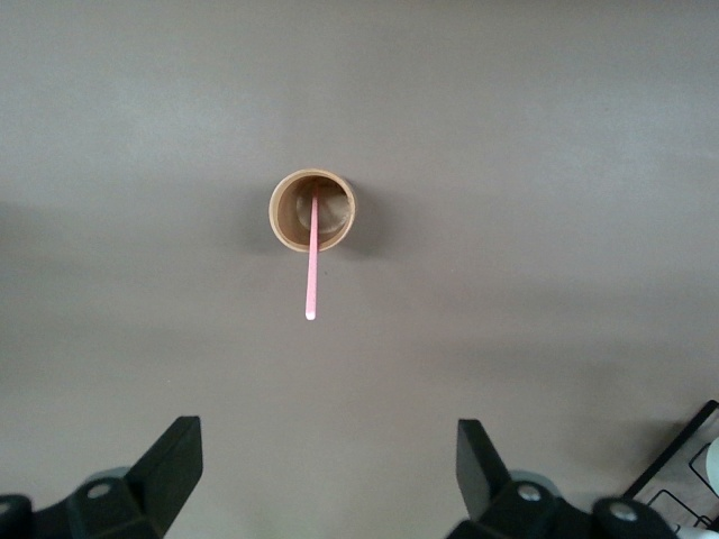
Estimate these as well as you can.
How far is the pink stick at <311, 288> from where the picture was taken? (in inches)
14.1 in

